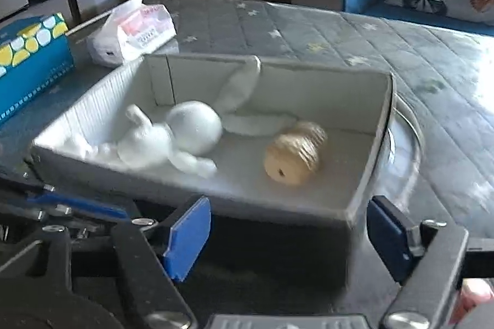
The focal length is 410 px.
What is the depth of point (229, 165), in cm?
37.7
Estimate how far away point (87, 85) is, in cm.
55.2
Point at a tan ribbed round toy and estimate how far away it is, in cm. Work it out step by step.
Location: (295, 153)
Opposite edges: (268, 145), (320, 159)
Size in pixels = sqrt((320 - 268)^2 + (159 - 145)^2) = 54 px
True size ≈ 4.4 cm
Distance = focal length * true size / size in pixels = 410 * 4.4 / 54 = 33.4 cm
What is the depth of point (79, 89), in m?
0.542
